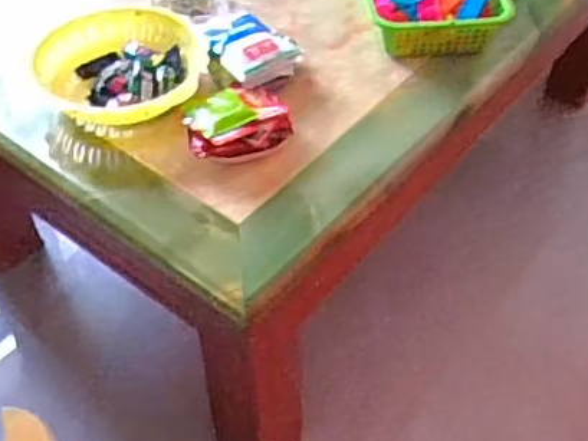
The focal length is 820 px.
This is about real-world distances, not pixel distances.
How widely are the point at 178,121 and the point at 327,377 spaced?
458mm

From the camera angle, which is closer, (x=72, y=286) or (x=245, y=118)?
(x=245, y=118)

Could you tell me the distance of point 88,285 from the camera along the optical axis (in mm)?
1536

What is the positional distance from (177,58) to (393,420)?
2.149 feet

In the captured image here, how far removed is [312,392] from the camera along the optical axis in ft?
4.156

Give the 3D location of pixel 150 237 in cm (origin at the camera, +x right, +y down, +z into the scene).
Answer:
(-17.4, 2.1, 99.8)

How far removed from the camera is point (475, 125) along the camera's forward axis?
1.223 metres

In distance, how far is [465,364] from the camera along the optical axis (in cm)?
147.4

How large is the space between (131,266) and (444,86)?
1.711 ft

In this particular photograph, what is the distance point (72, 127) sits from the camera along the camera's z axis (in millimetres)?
1158

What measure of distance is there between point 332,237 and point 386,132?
0.178 meters

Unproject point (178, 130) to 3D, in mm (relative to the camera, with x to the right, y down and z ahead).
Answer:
(-153, -121, 1092)

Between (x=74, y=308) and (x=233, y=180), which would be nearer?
(x=233, y=180)

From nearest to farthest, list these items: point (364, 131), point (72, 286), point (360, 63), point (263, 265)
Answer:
point (263, 265)
point (364, 131)
point (360, 63)
point (72, 286)

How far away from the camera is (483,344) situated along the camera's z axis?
1467 millimetres

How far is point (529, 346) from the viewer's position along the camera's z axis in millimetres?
1435

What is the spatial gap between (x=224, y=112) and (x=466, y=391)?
27.94 inches

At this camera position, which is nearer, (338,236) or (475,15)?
(338,236)

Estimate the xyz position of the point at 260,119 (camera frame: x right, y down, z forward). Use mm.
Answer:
(-43, -131, 1065)

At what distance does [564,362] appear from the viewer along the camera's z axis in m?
1.402

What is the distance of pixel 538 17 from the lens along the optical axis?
1.286 m

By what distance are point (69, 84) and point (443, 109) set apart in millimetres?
538

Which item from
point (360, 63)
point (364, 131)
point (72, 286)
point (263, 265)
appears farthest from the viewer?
point (72, 286)
